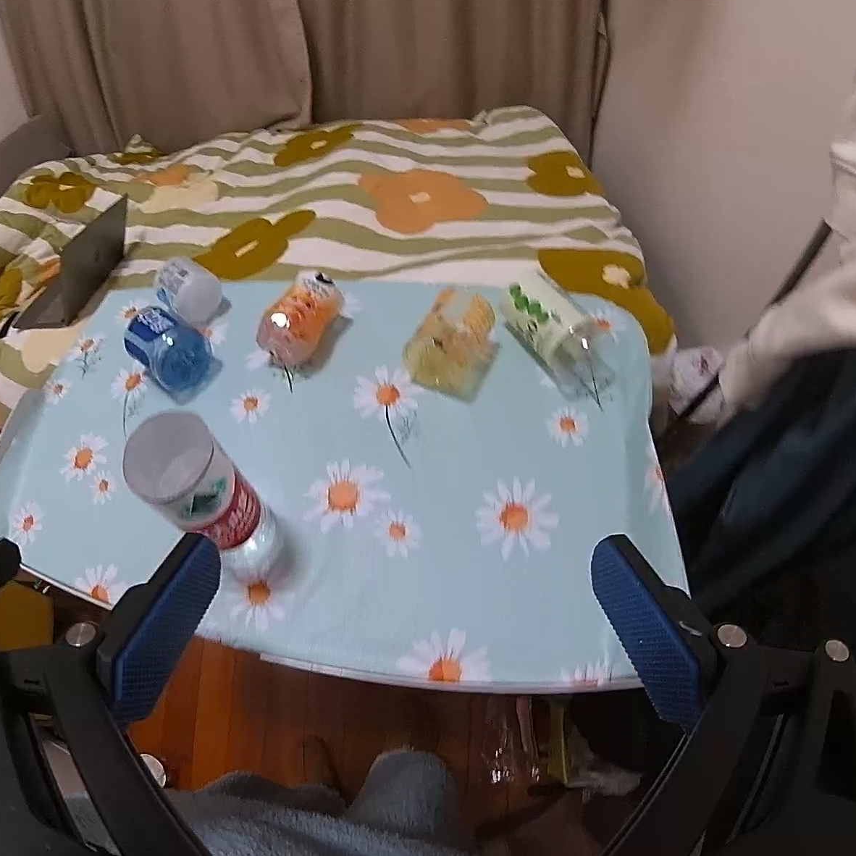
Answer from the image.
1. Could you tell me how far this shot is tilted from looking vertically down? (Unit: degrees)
33
